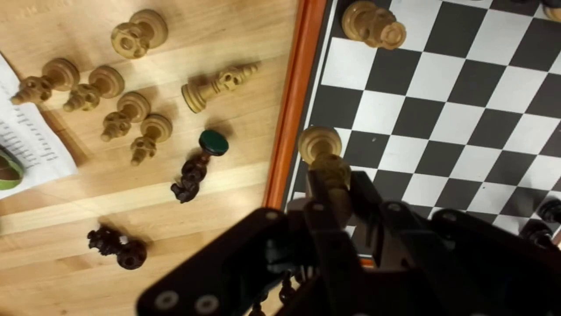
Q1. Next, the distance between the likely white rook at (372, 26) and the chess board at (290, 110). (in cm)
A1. Roughly 11 cm

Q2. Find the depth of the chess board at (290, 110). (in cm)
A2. Roughly 29 cm

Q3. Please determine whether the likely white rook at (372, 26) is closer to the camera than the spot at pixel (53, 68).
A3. Yes

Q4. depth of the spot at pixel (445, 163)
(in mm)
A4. Roughly 324 mm

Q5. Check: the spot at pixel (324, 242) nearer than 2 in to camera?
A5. No

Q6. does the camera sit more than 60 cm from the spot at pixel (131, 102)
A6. No

